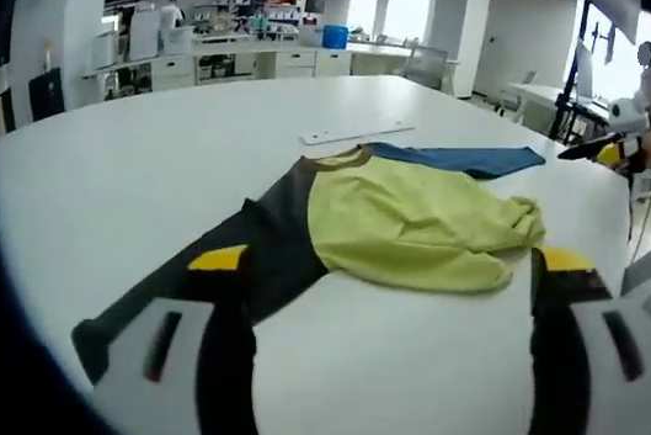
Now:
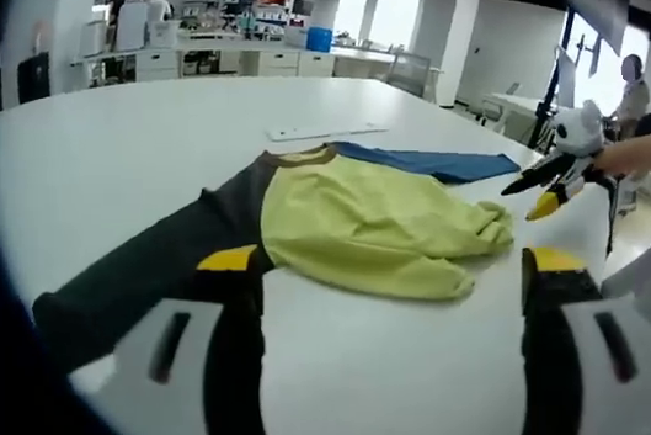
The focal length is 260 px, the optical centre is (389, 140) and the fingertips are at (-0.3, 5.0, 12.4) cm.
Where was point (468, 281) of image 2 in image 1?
[507, 272]
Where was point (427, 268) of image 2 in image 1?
[470, 262]
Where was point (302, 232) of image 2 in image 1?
[350, 235]
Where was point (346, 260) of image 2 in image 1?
[393, 260]
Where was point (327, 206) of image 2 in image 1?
[371, 208]
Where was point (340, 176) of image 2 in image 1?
[378, 178]
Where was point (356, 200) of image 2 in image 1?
[397, 200]
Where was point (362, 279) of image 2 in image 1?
[410, 277]
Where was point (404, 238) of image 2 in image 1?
[446, 235]
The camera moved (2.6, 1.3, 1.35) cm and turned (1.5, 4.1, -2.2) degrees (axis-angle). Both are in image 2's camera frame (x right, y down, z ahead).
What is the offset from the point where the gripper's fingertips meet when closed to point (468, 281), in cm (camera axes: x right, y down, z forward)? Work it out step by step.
Same point in image 1: (507, 272)
Lens distortion: too large to triangulate
Depth by eye ≈ 23.6 cm
Right of the camera ≈ 8.3 cm
Down from the camera ≈ 14.8 cm
From the fingertips = (right, down, depth) − fingertips = (8.3, 14.8, 23.6) − (-0.3, 5.0, 12.4) = (8.6, 9.8, 11.2) cm
Would closing now pinch that exact spot? no
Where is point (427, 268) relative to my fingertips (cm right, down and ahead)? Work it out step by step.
Same point in image 1: (470, 262)
Lens distortion: too large to triangulate
Depth by eye ≈ 23.6 cm
Right of the camera ≈ 3.8 cm
Down from the camera ≈ 12.7 cm
From the fingertips = (right, down, depth) − fingertips = (3.8, 12.7, 23.6) − (-0.3, 5.0, 12.4) = (4.1, 7.7, 11.2) cm
Would closing now pinch that exact spot? no
